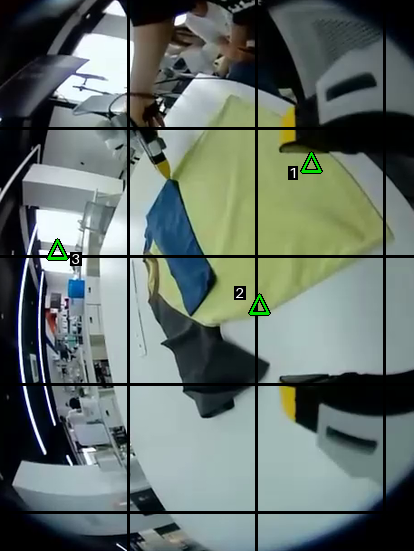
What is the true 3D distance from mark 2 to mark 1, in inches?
7 inches

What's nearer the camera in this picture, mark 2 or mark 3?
mark 2

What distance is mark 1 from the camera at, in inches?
6 inches

